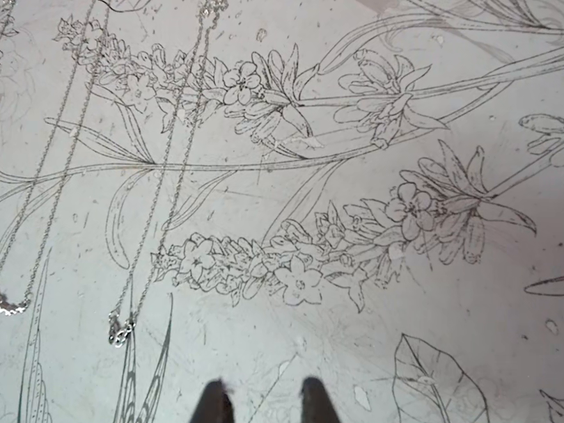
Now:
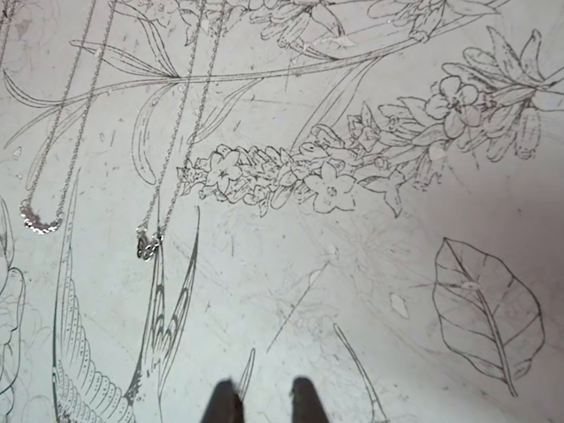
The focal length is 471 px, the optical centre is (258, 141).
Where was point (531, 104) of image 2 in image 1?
[476, 213]
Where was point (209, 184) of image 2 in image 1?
[182, 271]
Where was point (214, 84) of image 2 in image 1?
[189, 173]
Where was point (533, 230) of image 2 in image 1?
[479, 329]
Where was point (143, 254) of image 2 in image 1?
[114, 339]
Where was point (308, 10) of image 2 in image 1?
[279, 109]
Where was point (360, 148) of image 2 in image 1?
[326, 244]
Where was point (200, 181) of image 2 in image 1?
[173, 268]
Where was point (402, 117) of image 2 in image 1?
[364, 218]
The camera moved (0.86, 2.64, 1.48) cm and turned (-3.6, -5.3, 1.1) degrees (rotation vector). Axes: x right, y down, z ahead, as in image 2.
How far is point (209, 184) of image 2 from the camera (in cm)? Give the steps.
Match in image 1: (182, 271)
Lens distortion: small, but non-square pixels can throw off triangulation
Depth by eye ≈ 22.0 cm
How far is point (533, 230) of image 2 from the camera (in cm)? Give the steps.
Match in image 1: (479, 329)
Lens distortion: small, but non-square pixels can throw off triangulation
Depth by eye ≈ 16.3 cm
